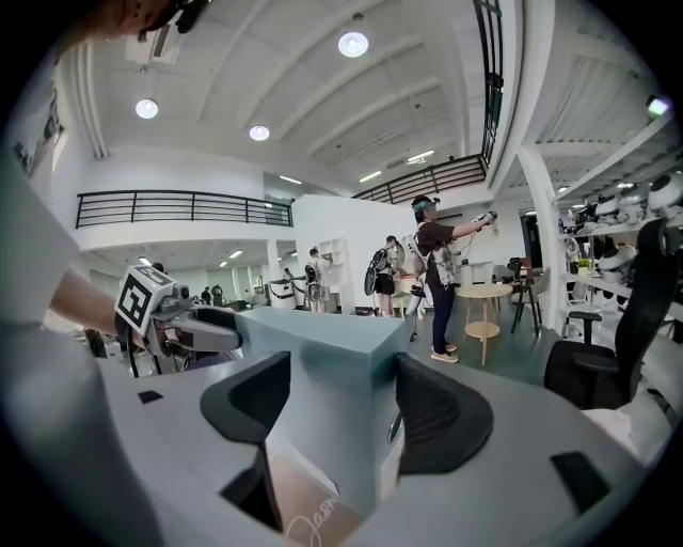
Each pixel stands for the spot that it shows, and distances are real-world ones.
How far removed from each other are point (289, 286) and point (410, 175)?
422.8 cm

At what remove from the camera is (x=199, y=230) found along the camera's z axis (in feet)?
9.123

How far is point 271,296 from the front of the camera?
3.550 m

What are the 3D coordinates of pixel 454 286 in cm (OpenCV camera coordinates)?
(99.8, 10.9, 130.8)

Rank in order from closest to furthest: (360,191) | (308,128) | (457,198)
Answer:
(457,198) → (308,128) → (360,191)

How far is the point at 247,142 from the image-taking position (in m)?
3.483

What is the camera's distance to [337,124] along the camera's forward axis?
12.508 feet

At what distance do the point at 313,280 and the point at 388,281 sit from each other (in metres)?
1.581

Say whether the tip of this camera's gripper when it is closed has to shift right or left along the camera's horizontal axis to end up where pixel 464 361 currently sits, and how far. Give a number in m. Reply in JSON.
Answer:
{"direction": "right", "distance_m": 1.155}

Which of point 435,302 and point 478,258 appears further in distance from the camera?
point 478,258

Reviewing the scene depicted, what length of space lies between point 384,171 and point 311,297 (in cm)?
601.2

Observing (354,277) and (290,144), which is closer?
(354,277)

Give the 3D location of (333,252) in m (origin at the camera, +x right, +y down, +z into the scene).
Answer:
(-0.251, -0.505, 3.631)

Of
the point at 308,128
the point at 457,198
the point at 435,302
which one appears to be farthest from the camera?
the point at 308,128

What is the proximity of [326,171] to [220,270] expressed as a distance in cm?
630.8

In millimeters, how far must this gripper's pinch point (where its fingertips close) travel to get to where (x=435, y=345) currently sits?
1706

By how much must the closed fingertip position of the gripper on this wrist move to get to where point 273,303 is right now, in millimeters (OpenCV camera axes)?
(-1629, 618, 3421)

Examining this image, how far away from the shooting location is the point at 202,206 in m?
2.824

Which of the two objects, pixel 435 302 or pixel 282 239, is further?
pixel 282 239

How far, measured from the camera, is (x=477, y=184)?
2.777m

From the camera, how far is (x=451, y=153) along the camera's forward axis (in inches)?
175.51

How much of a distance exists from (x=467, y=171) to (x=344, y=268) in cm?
378.9

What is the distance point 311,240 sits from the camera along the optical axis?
4156 mm

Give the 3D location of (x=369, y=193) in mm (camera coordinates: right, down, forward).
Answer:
(759, -2441, 4539)

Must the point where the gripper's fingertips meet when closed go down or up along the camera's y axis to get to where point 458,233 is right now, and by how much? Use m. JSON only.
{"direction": "up", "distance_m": 0.389}

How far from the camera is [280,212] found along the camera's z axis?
15.536 ft

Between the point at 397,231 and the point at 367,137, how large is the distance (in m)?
4.015
